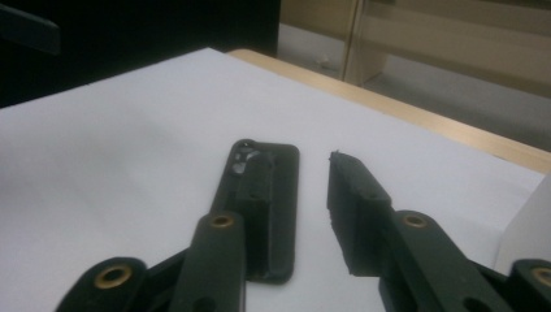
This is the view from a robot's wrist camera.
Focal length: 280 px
- depth of the phone at (282,195): 26.6 centimeters
- pixel (178,216) z-depth: 25.8 centimeters
- greater camera distance (pixel (293,24), pixel (419,66)): pixel (419,66)
- pixel (144,196)/pixel (182,118) closer to camera: pixel (144,196)
- viewer distance to pixel (85,66): 103.9 centimeters
- Euclidean distance pixel (364,77) to the phone at (282,195): 188.0 centimeters
- pixel (364,77) depth from viewpoint: 194.7 centimeters
